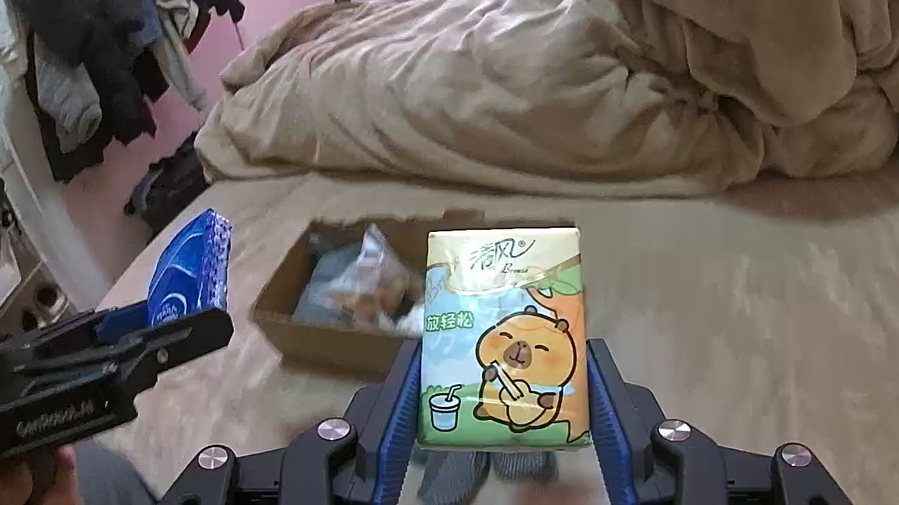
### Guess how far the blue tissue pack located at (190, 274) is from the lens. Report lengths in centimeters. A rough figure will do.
16 cm

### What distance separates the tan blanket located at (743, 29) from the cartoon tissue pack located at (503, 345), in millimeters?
379 mm

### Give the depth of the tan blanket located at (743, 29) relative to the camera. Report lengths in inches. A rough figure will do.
12 in

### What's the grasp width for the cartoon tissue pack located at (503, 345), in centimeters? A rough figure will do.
4 cm

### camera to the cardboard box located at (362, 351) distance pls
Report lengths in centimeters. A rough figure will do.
29 cm

